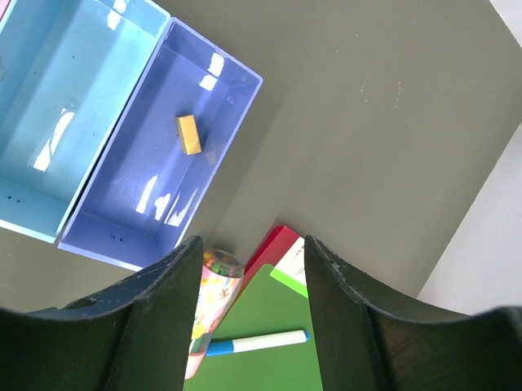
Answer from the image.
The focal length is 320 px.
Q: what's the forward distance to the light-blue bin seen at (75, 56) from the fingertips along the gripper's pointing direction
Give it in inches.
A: 6.4 inches ahead.
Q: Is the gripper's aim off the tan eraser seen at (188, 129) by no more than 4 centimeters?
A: No
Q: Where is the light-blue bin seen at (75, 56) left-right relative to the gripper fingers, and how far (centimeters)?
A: About 14.0 centimeters left.
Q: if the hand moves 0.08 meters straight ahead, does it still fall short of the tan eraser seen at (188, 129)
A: Yes
